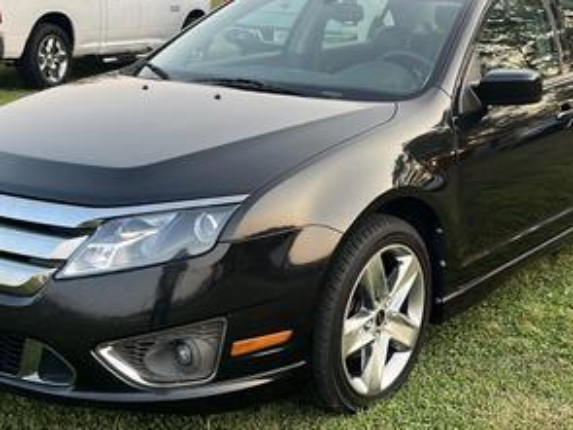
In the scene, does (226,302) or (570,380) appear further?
(570,380)

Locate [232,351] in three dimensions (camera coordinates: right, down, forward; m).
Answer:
(-0.16, 0.39, 2.65)

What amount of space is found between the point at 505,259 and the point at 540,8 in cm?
124

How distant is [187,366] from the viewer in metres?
2.65

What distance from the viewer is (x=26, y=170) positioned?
9.03 ft

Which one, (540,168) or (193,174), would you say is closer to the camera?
(193,174)

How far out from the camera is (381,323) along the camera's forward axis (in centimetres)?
310

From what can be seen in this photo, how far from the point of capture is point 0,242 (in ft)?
8.70

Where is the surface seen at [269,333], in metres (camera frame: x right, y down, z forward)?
(-0.05, 0.35, 2.69)

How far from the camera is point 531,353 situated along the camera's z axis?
11.6 feet

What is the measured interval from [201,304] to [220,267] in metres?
0.12

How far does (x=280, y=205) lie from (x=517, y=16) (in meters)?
1.84

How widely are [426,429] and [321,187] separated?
88 centimetres

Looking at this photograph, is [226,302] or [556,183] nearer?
[226,302]

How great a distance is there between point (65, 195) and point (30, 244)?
0.55 ft

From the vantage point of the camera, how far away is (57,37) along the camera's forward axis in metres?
10.2

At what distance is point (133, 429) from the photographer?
2973 millimetres

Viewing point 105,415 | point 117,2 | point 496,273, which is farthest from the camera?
point 117,2

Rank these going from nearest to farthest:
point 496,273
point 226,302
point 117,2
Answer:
1. point 226,302
2. point 496,273
3. point 117,2

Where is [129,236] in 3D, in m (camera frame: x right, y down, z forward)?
(-0.44, 0.06, 2.56)

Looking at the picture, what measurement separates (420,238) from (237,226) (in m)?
0.86

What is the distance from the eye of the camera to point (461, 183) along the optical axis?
3341 mm

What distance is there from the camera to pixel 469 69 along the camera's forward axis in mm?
3486
